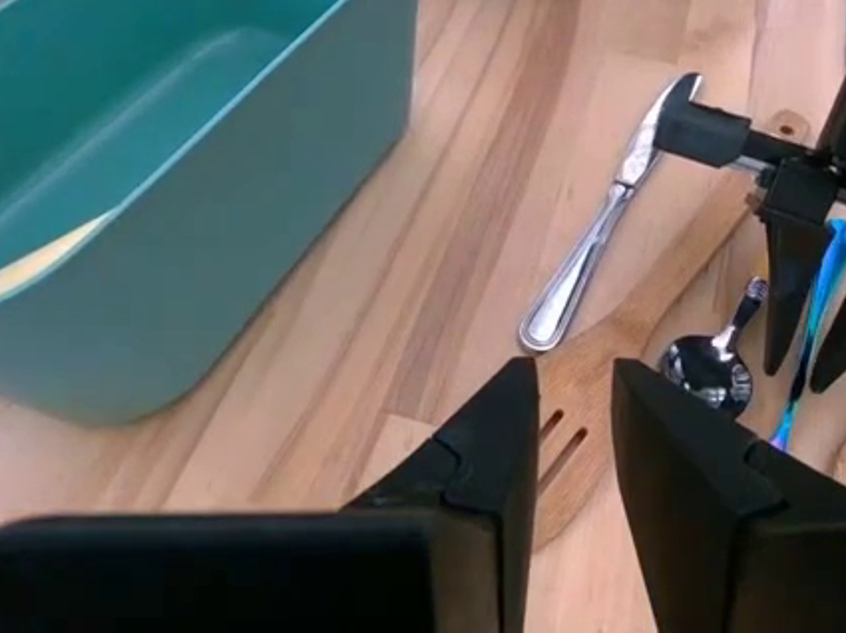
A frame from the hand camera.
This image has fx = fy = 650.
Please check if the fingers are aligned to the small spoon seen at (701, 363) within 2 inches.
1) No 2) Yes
1
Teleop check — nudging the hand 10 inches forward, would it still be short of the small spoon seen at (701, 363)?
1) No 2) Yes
1
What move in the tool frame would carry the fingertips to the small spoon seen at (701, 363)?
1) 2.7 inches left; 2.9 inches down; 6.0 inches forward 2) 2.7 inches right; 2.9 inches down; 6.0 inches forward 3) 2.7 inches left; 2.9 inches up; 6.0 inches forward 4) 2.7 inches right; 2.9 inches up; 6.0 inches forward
2
